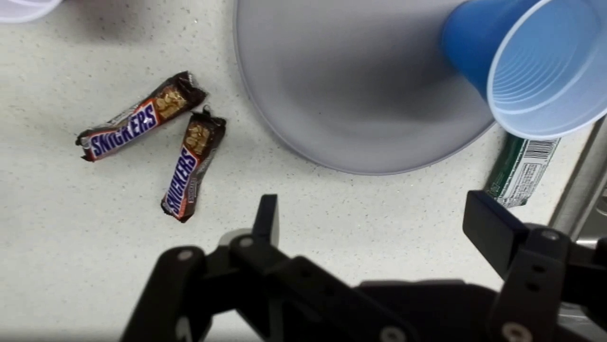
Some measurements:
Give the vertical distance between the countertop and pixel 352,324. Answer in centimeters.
27.7cm.
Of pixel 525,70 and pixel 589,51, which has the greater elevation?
Pixel 589,51.
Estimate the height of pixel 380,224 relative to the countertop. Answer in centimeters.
0.0cm.
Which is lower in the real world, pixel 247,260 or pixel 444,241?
Pixel 444,241.
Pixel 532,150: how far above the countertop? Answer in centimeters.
2.3cm.
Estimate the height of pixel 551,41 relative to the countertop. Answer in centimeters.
6.7cm.
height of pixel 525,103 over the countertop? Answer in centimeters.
8.3cm.
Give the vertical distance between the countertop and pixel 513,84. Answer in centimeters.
5.9cm.
